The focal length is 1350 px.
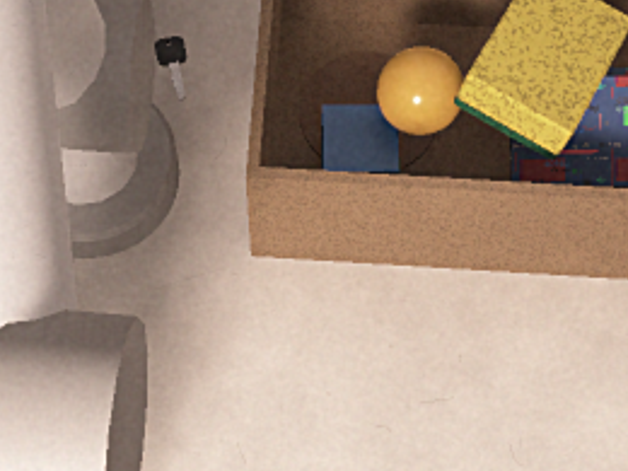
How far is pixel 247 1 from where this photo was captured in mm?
1016

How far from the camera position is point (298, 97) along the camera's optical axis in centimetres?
97.9

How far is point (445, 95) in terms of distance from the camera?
86.8 centimetres

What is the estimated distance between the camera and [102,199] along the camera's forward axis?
2.971 ft

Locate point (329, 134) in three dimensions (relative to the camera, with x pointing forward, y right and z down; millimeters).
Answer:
(906, 10, -67)

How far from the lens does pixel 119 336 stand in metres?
0.479

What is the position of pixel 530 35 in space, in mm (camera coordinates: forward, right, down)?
(875, 137, -127)

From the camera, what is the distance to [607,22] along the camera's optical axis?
0.896 meters

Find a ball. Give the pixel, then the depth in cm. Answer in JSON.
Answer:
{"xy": [419, 90], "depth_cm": 86.3}

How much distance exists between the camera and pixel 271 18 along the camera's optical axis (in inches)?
34.30

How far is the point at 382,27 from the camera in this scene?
100.4 cm
